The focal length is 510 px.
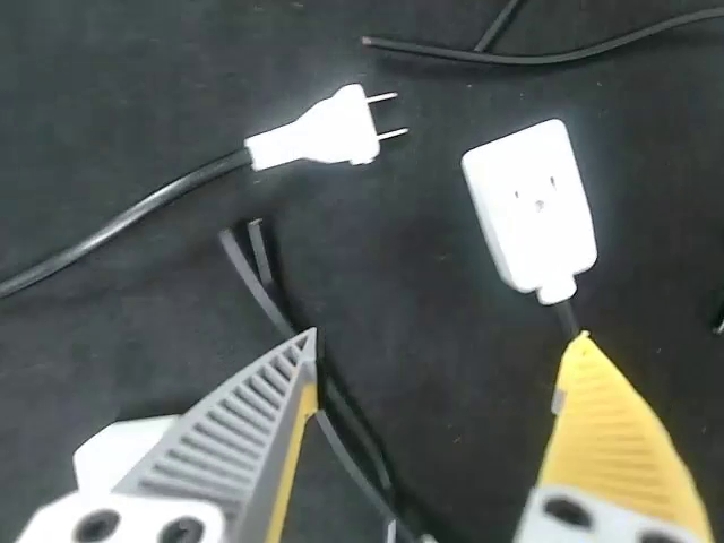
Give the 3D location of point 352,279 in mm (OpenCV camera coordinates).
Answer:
(1, 5, 179)

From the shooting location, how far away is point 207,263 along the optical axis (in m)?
0.18

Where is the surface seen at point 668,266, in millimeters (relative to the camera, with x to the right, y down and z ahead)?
(113, 0, 183)

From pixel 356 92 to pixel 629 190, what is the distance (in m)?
0.10

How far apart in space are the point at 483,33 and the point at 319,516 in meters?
0.18

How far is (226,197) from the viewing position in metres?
0.17

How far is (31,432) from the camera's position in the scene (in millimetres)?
179

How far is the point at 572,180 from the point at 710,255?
0.224 ft

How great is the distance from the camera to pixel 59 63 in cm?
16.8

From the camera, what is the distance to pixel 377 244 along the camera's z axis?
0.18 meters

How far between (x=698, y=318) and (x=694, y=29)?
0.10m

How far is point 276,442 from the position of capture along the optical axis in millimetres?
93

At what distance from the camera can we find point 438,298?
180mm

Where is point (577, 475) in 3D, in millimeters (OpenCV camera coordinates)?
(31, 29, 71)

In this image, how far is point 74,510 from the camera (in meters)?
0.07

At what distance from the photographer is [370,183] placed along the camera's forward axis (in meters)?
0.18

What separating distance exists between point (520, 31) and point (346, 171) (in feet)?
0.25
